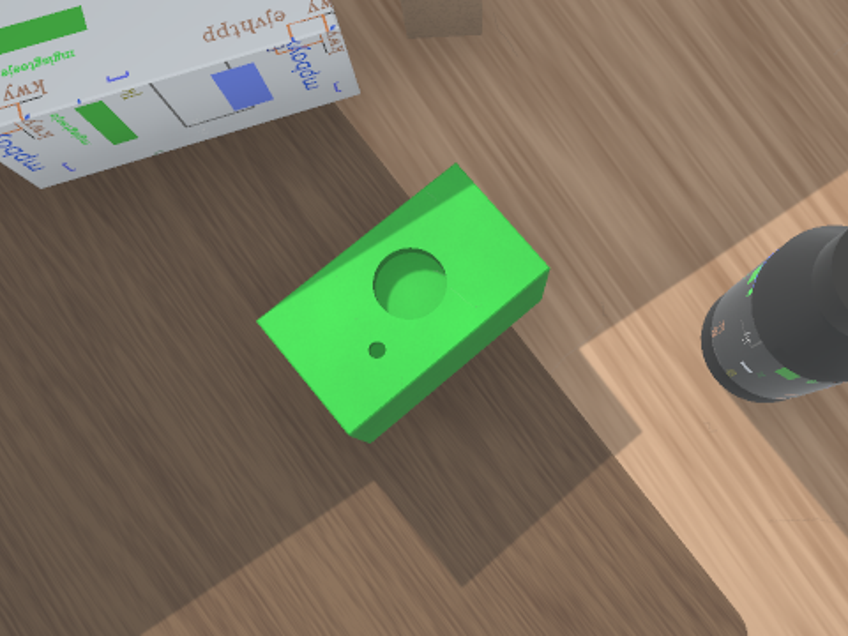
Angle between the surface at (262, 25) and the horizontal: 0°
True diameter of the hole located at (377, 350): 0.5 cm
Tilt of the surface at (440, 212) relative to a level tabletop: 0°
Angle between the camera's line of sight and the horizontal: 78°
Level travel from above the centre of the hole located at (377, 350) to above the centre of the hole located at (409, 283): 2.3 cm
